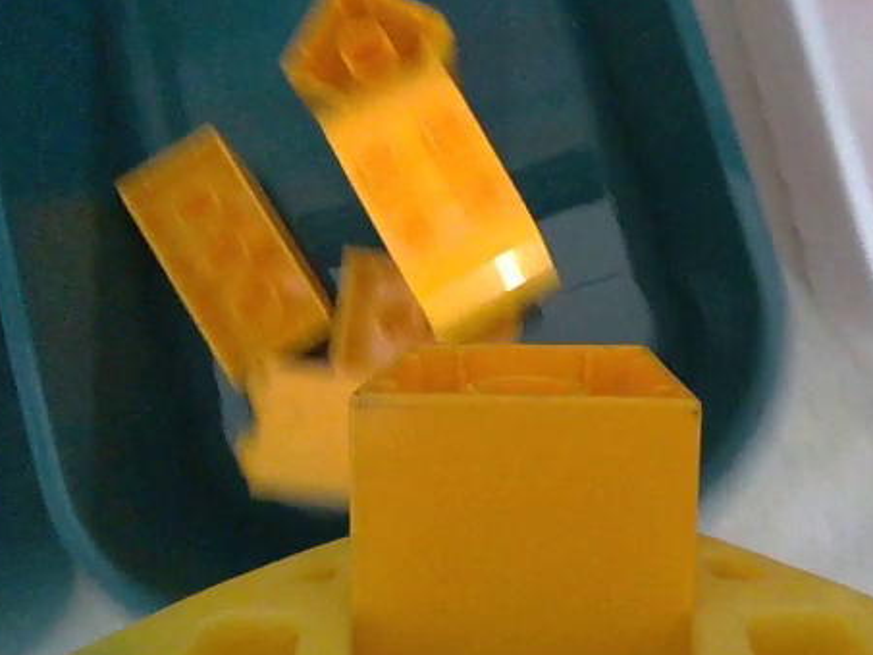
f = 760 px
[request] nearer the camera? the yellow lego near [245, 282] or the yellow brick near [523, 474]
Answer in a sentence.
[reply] Looking at the yellow lego near [245, 282] and the yellow brick near [523, 474], the camera sits closer to the yellow brick.
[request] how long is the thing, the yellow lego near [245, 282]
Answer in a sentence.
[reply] The estimate for the length of the yellow lego near [245, 282] is 66 millimetres.
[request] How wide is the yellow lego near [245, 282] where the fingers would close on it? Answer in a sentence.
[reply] From the image, the width of the yellow lego near [245, 282] is estimated at 32 millimetres.
